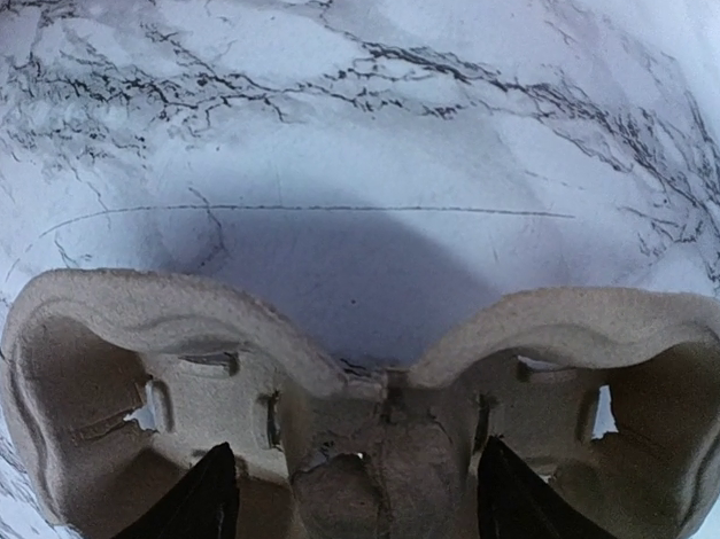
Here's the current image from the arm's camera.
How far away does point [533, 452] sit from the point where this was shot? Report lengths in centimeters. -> 11.7 centimeters
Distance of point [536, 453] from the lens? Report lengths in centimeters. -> 11.7 centimeters
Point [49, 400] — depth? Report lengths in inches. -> 3.1 inches
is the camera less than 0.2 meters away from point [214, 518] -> yep
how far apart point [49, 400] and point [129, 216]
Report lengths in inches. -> 2.5 inches
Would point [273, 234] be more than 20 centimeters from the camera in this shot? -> nope
